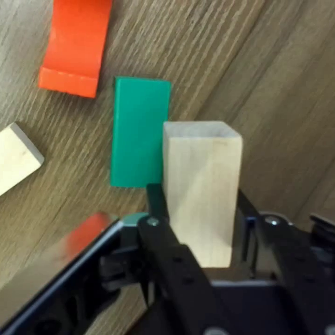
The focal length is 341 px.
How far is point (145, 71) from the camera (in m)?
0.20
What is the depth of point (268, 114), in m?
0.22
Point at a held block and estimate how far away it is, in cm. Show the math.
Position in the image: (203, 181)
Opposite edges: (164, 194), (237, 194)
Apparent span = 237 - 164 = 73 px
Actual span ≈ 3.2 cm
Distance = focal length * actual span / apparent span = 341 * 3.2 / 73 = 14.9 cm
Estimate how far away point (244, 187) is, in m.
0.23
